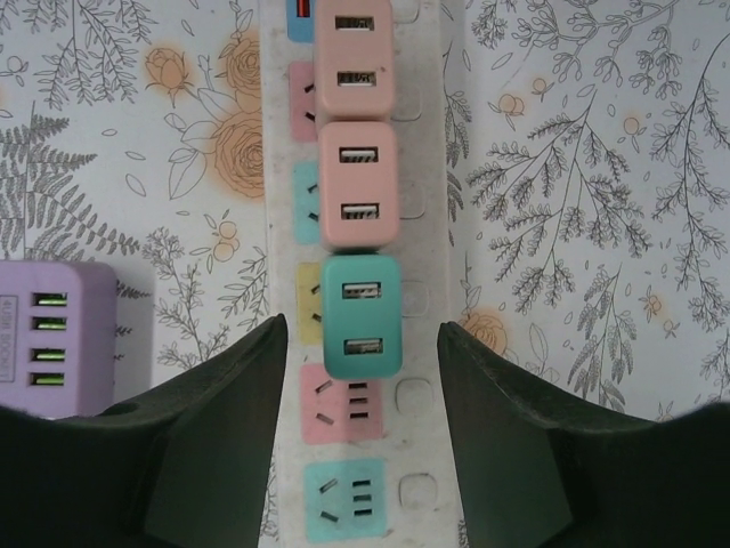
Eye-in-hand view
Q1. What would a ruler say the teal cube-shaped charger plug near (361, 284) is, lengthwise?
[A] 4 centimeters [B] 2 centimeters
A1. A

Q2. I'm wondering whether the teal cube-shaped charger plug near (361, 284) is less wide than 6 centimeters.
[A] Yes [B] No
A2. A

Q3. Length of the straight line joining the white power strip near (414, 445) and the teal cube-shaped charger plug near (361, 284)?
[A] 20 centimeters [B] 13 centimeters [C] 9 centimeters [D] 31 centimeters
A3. C

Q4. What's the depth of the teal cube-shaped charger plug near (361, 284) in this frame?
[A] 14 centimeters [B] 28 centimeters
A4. A

